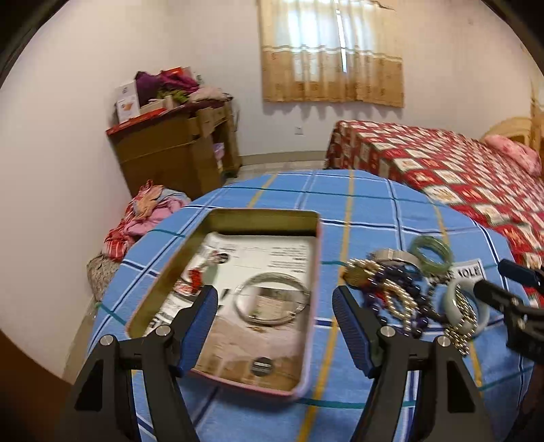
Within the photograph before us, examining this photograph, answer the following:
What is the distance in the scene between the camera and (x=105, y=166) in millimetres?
897

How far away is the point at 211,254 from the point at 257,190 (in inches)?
6.68

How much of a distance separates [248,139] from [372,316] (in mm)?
2256

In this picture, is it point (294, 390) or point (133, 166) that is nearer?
point (294, 390)

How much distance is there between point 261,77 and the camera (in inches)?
63.53

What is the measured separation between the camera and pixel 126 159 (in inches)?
39.66

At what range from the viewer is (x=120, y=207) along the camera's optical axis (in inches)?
41.76

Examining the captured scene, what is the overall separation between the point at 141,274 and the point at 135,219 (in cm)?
92.2

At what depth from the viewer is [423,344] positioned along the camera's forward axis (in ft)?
0.203

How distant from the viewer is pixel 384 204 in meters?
0.305

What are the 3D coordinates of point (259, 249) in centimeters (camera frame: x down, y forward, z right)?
(1.9, 26.1, -1.9)

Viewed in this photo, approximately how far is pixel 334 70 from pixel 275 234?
6.741 feet

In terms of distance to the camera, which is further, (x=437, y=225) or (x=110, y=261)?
(x=110, y=261)

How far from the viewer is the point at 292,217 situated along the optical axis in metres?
0.252

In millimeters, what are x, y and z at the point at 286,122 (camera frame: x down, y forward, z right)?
(-1147, 1931, 121)

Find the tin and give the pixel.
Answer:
(308,340)

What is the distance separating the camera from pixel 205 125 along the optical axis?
1.027 m

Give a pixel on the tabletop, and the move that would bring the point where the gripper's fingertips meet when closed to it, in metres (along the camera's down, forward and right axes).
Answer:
[357,211], offset (-0.070, 0.171, 0.127)

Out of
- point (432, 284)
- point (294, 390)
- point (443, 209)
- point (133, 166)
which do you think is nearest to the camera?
point (294, 390)
